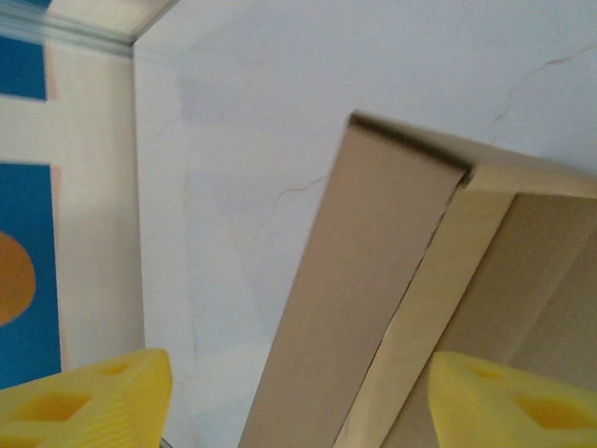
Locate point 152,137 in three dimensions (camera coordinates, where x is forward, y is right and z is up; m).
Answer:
(0.657, -0.246, 0.145)

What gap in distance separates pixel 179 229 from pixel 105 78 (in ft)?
1.200

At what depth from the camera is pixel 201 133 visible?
535mm

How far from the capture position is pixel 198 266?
0.555m

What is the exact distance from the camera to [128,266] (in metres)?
0.750

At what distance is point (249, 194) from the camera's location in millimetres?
458

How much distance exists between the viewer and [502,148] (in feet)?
0.825

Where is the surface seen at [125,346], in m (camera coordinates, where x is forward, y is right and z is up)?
(0.744, -0.333, -0.237)

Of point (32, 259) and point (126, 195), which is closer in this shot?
point (32, 259)

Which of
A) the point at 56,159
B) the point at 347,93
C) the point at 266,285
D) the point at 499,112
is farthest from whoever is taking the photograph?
the point at 56,159

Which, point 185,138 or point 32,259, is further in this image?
point 32,259

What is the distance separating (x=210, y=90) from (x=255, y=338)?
324 millimetres

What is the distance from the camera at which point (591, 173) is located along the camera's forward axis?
21.8 centimetres

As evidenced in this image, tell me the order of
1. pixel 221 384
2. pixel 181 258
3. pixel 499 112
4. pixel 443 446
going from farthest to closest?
pixel 181 258
pixel 221 384
pixel 499 112
pixel 443 446

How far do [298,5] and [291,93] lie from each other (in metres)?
0.084

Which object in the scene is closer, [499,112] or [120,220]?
[499,112]

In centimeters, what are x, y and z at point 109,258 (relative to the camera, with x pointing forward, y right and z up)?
(72.9, -35.5, -6.5)

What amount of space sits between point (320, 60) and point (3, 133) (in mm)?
565

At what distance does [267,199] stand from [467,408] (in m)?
0.370

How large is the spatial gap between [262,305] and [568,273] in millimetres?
302

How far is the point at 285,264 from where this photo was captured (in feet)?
1.360

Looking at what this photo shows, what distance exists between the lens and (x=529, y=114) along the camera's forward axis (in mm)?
240

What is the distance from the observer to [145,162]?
68.3cm
